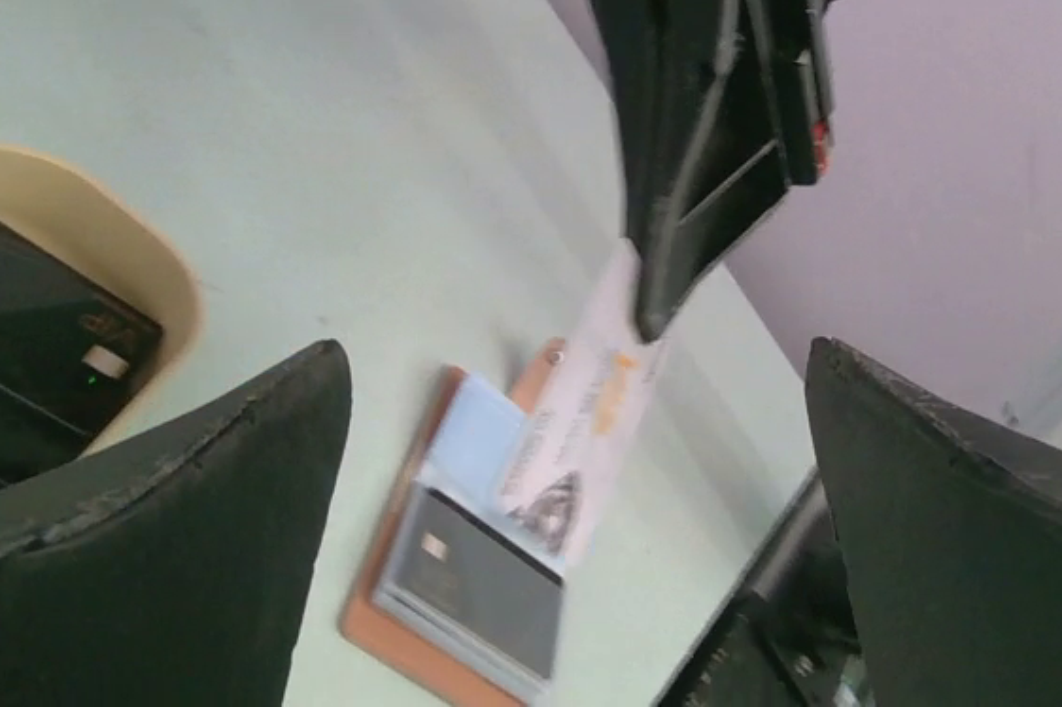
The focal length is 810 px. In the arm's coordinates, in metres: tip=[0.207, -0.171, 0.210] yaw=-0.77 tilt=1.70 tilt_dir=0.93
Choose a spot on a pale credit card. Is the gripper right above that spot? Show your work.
Pale credit card: pixel (565, 462)
Spot straight below the gripper: (109, 690)
Gap right in the image: about 0.051 m
Gap up in the image: about 0.031 m
Image right, in the arm's axes = (cos(yaw), sin(yaw)) = (cos(-0.77), sin(-0.77)) = (0.718, -0.696)
Image up, in the arm's axes = (-sin(yaw), cos(yaw)) = (0.696, 0.718)
Move = gap right * image right + gap up * image up = 0.051 * (0.718, -0.696) + 0.031 * (0.696, 0.718) = (0.058, -0.013) m
Goal = tip + move = (0.207, -0.171) + (0.058, -0.013) = (0.265, -0.184) m
Length of the move = sqrt(0.058^2 + (-0.013)^2) = 0.059 m
Lined up (within 0.02 m)? 0.059 >= 0.02, so no
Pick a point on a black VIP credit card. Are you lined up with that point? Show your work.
Black VIP credit card: pixel (465, 575)
Spot straight below the gripper: (109, 690)
Gap right in the image: about 0.118 m
Gap up in the image: about 0.077 m
Image right, in the arm's axes = (cos(yaw), sin(yaw)) = (cos(-0.77), sin(-0.77)) = (0.718, -0.696)
Image up, in the arm's axes = (-sin(yaw), cos(yaw)) = (0.696, 0.718)
Move = gap right * image right + gap up * image up = 0.118 * (0.718, -0.696) + 0.077 * (0.696, 0.718) = (0.138, -0.027) m
Goal = tip + move = (0.207, -0.171) + (0.138, -0.027) = (0.345, -0.198) m
Length of the move = sqrt(0.138^2 + (-0.027)^2) = 0.141 m
Lined up (within 0.02 m)? 0.141 >= 0.02, so no
